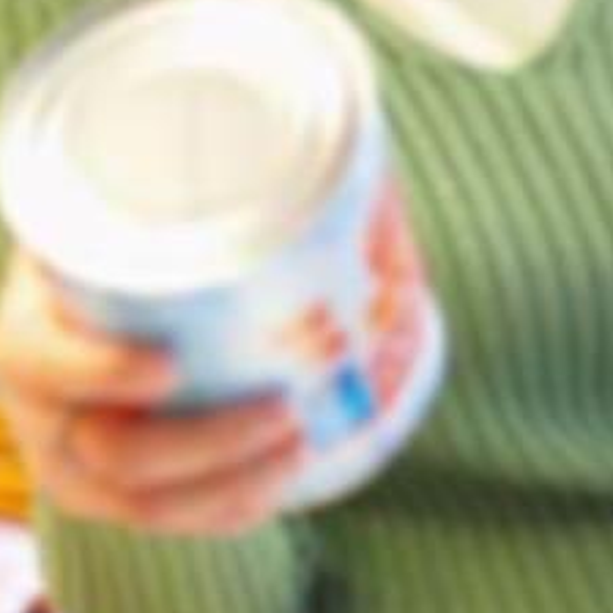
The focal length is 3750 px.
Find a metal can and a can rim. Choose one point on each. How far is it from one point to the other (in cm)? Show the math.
Metal can: at (228, 212), depth ≈ 72.9 cm
Can rim: at (195, 231), depth ≈ 72.7 cm
Difference in the image plane ≈ 0.8 cm
Depth difference = 72.9 − 72.7 = 0.2 cm
Total distance = √(difference in the image plane² + depth difference²) = √(0.8² + 0.2²) = 0.8 cm
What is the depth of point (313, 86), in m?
0.747
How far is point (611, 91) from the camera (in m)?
0.969
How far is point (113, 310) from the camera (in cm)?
72.2
